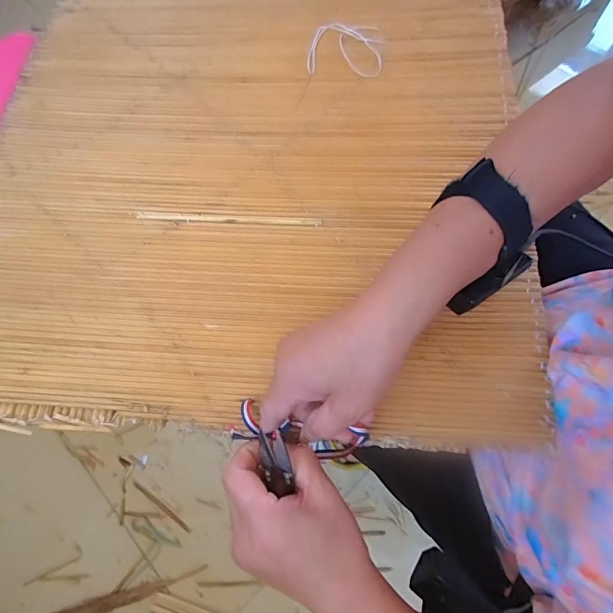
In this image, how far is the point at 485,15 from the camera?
440 millimetres

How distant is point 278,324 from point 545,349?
0.221 meters

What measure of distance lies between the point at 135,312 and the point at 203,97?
9.65 inches

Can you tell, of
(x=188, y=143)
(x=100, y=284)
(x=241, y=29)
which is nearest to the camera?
(x=100, y=284)

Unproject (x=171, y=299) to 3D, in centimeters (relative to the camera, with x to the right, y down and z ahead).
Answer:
(-12.1, -0.7, 35.3)

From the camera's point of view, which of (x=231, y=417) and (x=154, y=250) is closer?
(x=231, y=417)

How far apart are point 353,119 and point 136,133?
0.226m

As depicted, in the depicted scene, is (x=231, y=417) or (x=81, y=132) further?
(x=81, y=132)

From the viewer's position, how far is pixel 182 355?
337 mm

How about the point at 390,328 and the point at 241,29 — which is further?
the point at 241,29

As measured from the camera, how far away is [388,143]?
15.76 inches

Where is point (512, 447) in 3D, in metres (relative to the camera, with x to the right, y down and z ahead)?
(0.156, 0.106, 0.319)

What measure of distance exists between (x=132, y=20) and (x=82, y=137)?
17.2cm

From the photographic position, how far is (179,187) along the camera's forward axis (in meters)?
0.387

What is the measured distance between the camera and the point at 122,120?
41.1 cm

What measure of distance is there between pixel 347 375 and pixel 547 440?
7.28 inches

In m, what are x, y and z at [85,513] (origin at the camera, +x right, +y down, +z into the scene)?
(-0.393, 0.363, 0.713)

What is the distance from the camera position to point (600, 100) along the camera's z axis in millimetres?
263

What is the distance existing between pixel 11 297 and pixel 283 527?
304 millimetres

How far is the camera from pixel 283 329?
0.346 meters

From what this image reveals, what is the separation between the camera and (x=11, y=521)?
27.42 inches

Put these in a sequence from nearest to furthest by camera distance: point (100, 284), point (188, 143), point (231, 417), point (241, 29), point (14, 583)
point (231, 417) < point (100, 284) < point (188, 143) < point (241, 29) < point (14, 583)

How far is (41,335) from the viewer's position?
0.338 meters
